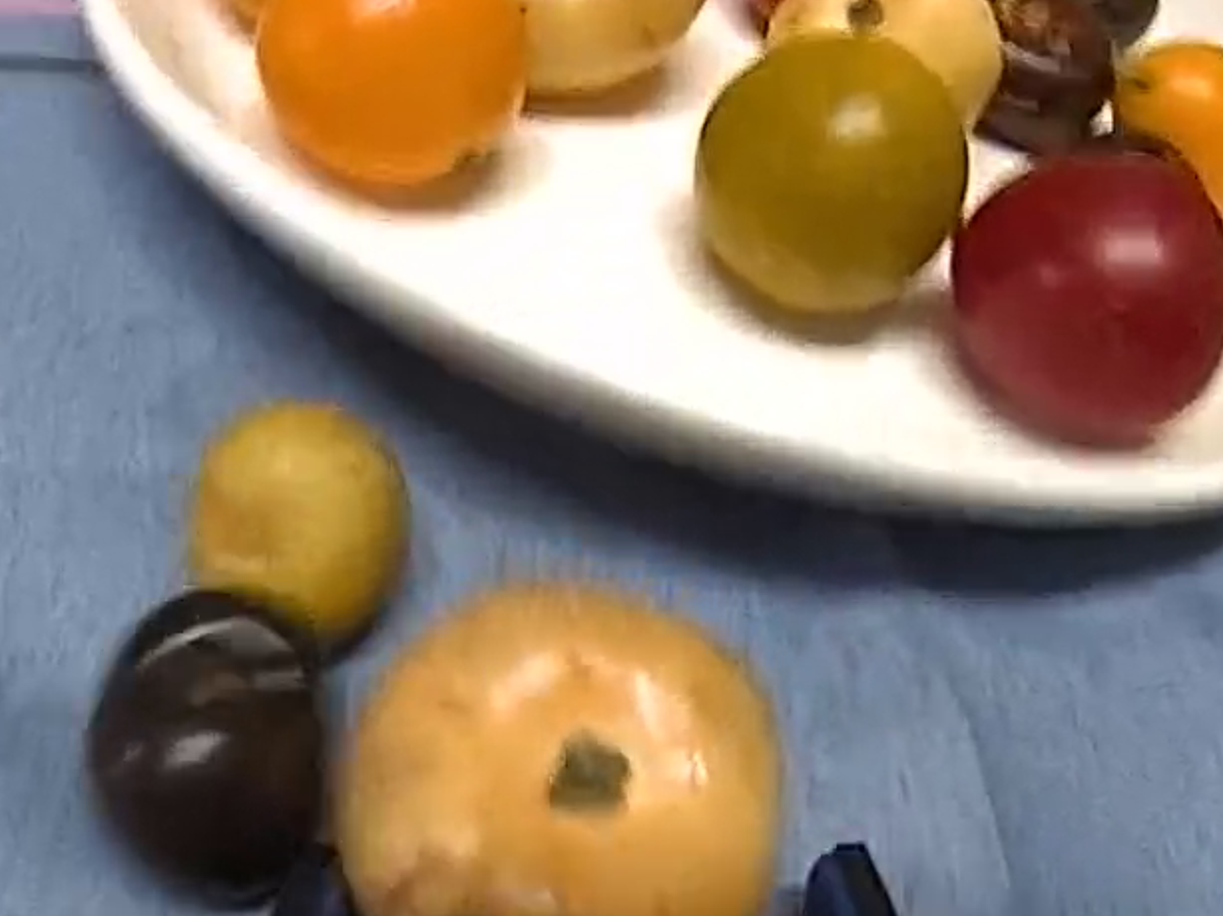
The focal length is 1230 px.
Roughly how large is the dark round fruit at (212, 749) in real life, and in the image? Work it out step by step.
True size ≈ 2.8 cm
Edge pixels: (170, 877), (260, 607)
Size in pixels = √((260 - 170)² + (877 - 607)²) = 285 px
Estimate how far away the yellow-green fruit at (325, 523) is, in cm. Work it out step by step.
True size ≈ 2.5 cm
Edge pixels: (201, 464), (402, 561)
Size in pixels = √((402 - 201)² + (561 - 464)²) = 223 px
Depth = focal length · true size / size in pixels = 1230 · 2.5 / 223 = 13.8 cm
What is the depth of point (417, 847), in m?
0.105
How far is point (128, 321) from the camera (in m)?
0.161
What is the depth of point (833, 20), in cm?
18.1
